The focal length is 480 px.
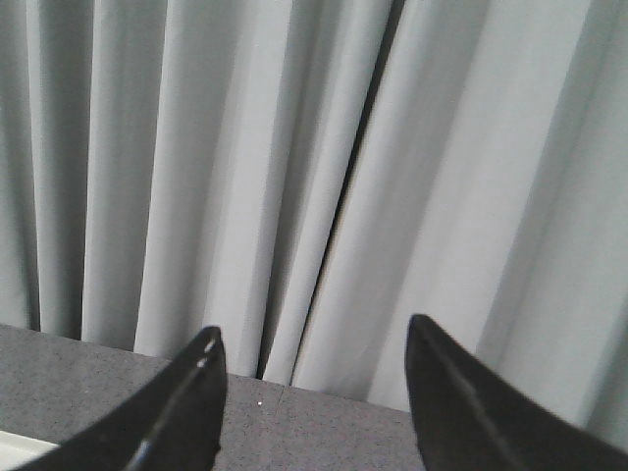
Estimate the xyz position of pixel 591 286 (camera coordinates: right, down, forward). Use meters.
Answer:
(0.363, 0.080, 0.632)

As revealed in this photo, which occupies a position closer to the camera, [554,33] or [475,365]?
[475,365]

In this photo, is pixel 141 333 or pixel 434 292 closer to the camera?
pixel 434 292

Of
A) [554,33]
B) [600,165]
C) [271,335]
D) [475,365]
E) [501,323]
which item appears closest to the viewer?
[475,365]

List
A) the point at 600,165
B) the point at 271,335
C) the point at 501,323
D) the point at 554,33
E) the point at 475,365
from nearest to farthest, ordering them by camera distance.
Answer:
1. the point at 475,365
2. the point at 554,33
3. the point at 600,165
4. the point at 501,323
5. the point at 271,335

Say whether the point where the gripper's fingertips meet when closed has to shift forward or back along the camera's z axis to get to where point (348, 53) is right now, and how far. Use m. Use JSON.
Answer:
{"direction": "forward", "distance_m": 0.449}

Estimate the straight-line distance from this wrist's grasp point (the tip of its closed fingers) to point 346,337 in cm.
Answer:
59.2

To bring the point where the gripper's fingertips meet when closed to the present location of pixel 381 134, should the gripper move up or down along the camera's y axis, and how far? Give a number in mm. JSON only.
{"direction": "up", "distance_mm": 141}

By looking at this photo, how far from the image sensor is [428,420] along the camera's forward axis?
97 millimetres

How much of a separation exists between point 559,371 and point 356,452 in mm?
306

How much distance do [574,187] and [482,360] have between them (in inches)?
10.24

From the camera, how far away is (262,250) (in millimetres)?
651

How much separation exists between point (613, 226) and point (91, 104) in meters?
0.675

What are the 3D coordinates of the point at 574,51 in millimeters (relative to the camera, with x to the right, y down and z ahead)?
(289, -189, 534)

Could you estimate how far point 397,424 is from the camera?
66.7cm

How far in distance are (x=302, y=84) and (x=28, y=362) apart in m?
0.519

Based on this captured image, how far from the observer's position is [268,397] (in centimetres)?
67.2

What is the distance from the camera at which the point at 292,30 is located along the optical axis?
1.845ft

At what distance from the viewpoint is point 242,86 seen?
2.011ft

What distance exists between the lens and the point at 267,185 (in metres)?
0.619

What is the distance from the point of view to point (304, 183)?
640 mm

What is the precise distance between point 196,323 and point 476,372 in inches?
27.33

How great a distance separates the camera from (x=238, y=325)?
2.252 ft

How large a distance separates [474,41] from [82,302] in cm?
64.1

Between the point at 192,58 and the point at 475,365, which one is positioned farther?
the point at 192,58

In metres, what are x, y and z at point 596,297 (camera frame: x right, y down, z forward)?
(0.369, 0.095, 0.632)

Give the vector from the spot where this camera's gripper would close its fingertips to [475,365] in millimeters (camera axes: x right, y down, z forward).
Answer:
(27, -7, -29)
